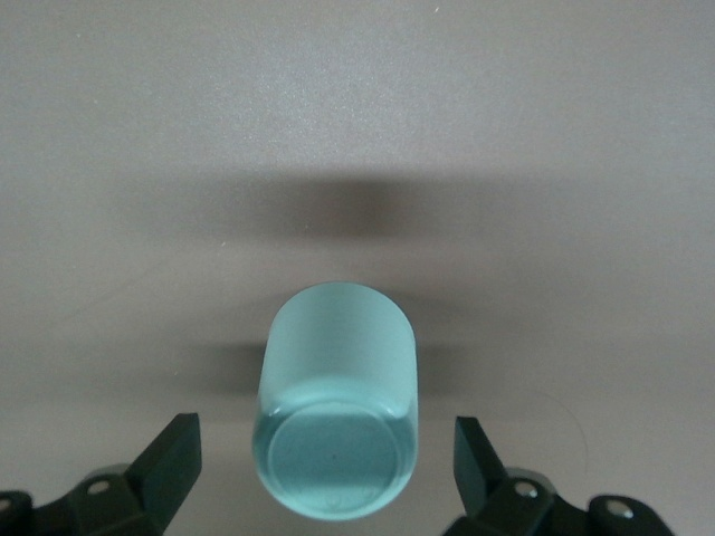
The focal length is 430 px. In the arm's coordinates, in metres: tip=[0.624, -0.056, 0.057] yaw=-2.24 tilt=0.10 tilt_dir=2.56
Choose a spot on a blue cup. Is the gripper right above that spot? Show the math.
Blue cup: at (336, 421)
Going straight down, the gripper lands at: (331, 427)
Error right in the image ≈ 0.003 m
Error up in the image ≈ 0.016 m
Image right, in the arm's axes = (cos(yaw), sin(yaw)) = (cos(-2.24), sin(-2.24)) = (-0.620, -0.784)
Image up, in the arm's axes = (-sin(yaw), cos(yaw)) = (0.784, -0.620)
Move = error right × image right + error up × image up = 0.003 × (-0.620, -0.784) + 0.016 × (0.784, -0.620) = (0.011, -0.012) m
Goal = tip + move = (0.624, -0.056) + (0.011, -0.012) = (0.635, -0.068) m
Distance to move = √(0.011² + (-0.012)²) = 0.016 m
Lined up (within 0.02 m)? 0.016 < 0.02, so yes
